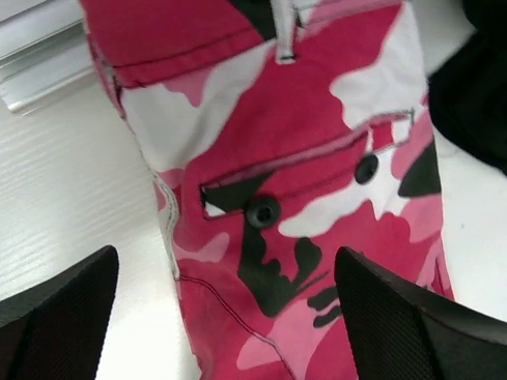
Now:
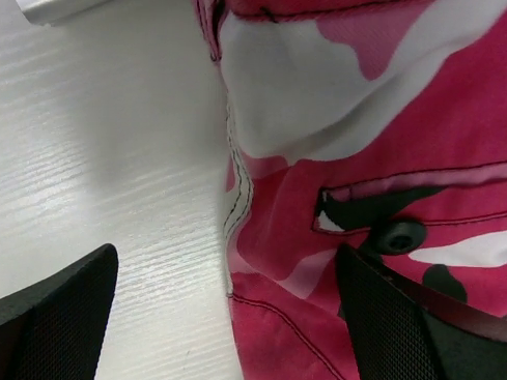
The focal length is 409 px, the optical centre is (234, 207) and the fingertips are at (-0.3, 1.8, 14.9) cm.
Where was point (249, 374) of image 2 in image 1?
[193, 337]
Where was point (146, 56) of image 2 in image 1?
[86, 127]
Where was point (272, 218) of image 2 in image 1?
[183, 214]
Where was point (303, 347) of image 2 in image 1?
[221, 307]
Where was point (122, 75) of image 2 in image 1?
[72, 140]
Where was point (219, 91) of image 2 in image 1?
[131, 136]
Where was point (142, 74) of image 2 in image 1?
[85, 138]
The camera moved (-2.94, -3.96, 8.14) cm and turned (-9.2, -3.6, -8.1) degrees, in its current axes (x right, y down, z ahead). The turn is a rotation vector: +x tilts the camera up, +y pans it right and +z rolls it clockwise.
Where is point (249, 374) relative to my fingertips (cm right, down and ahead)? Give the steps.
Same point in image 1: (193, 337)
Lens distortion: small
Without the rotation = (193, 337) rotated by (9.2, 3.6, 8.1) degrees = (207, 262)
Parallax in y = 262 - 374 = -112 px
Pixels from centre = 262 - 207 = 55 px
Depth = (focal length · move down - pixels from centre · move ahead) / parallax = (409 · (-3.96) - 55 · 8.14) / (-112) = (-1619.64 - 447.7) / (-112) = -2067.34 / (-112) = 18.5 cm
Right of the camera = (x - centre x) · depth / focal length = (249 - 234) · 18.5 / 409 = 0.7 cm
Down from the camera = (y - centre y) · depth / focal length = (374 - 207) · 18.5 / 409 = 7.6 cm
From the fingertips = (right, down, depth) - fingertips = (0.7, 7.6, 18.5) - (-0.3, 1.8, 14.9) = (1.0, 5.8, 3.6) cm
If I closed now, would that point be between the fingertips? no
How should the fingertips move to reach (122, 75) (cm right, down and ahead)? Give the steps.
Same point in image 1: (72, 140)
Lens distortion: small
Without the rotation = (72, 140) rotated by (9.2, 3.6, 8.1) degrees = (110, 51)
Parallax in y = 51 - 75 = -24 px
Pixels from centre = 51 - 207 = -156 px
Depth = (focal length · move down - pixels from centre · move ahead) / parallax = (409 · (-3.96) - (-156) · 8.14) / (-24) = (-1619.64 - (-1269.84)) / (-24) = -349.8 / (-24) = 14.6 cm
Right of the camera = (x - centre x) · depth / focal length = (122 - 234) · 14.6 / 409 = -4.0 cm
Down from the camera = (y - centre y) · depth / focal length = (75 - 207) · 14.6 / 409 = -4.7 cm
From the fingertips = (right, down, depth) - fingertips = (-4.0, -4.7, 14.6) - (-0.3, 1.8, 14.9) = (-3.7, -6.5, -0.3) cm
If I closed now, would that point be between the fingertips? no
